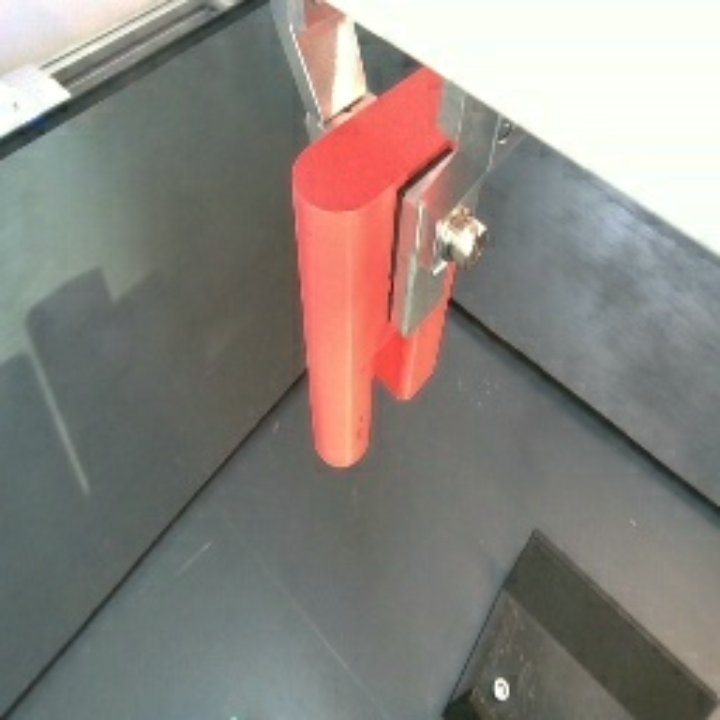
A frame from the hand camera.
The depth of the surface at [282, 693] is 28.7cm.
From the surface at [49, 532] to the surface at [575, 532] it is 37.3cm.
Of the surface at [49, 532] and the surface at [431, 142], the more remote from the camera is the surface at [49, 532].
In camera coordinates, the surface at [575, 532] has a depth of 33.6cm.
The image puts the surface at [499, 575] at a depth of 32.2cm.
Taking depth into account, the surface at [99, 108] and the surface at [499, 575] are 37.2cm apart.
